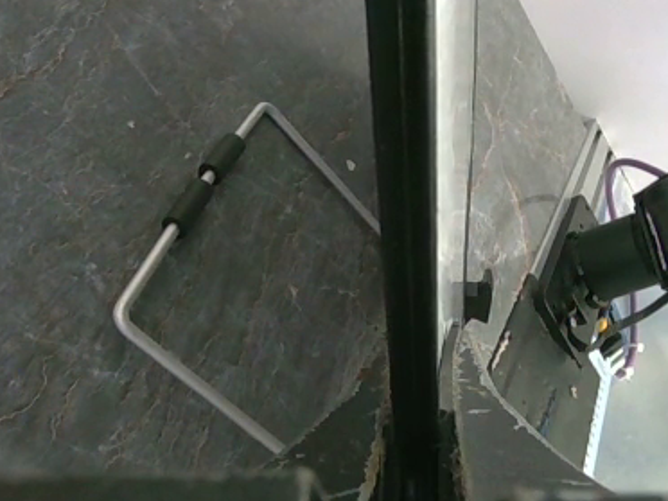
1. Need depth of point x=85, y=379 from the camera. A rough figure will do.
around 23 centimeters
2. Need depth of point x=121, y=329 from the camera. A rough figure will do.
around 25 centimeters
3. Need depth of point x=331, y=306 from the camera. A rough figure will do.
around 34 centimeters
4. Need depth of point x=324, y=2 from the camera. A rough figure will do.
around 43 centimeters
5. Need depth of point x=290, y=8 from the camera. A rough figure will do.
around 40 centimeters
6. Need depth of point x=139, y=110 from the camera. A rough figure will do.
around 29 centimeters
